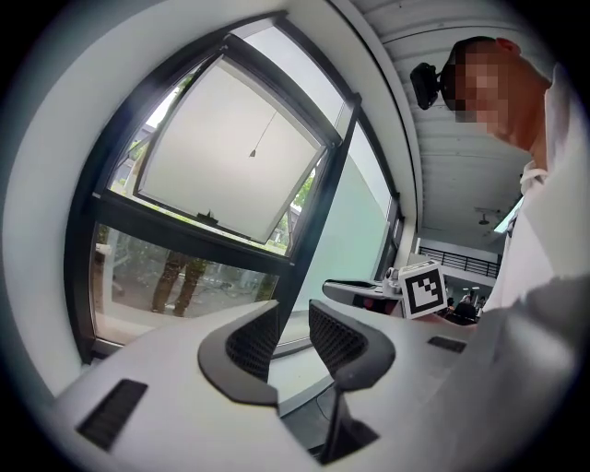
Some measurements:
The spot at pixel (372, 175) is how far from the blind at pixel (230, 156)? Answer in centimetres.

About 150.2 cm.

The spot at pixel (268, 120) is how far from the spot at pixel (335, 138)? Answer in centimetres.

About 40.3 cm.

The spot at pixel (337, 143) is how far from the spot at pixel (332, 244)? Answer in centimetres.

About 70.7 cm.

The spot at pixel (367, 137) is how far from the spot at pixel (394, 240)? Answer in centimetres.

About 185.7 cm.

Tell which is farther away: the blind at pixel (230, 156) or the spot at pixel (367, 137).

The spot at pixel (367, 137) is deeper.

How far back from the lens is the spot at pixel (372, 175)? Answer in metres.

Estimated at 1.425 m.

